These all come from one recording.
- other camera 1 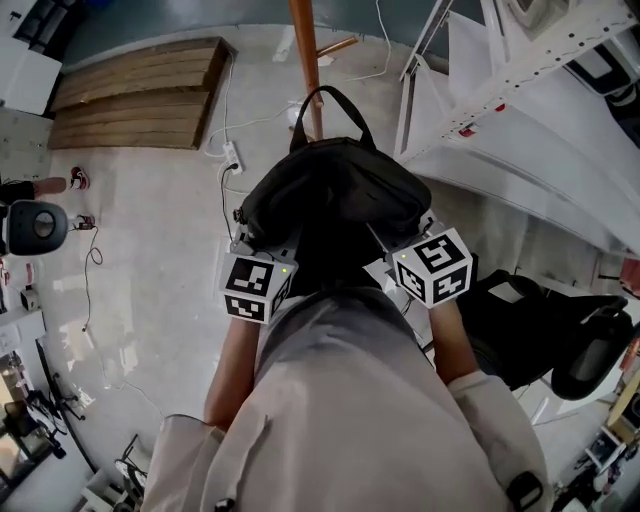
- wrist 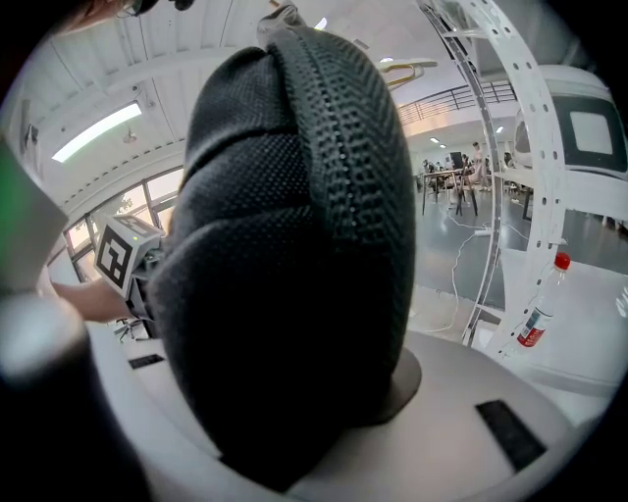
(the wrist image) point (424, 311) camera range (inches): 36.3
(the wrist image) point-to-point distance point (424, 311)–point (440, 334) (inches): 8.4
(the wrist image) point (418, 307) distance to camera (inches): 38.4
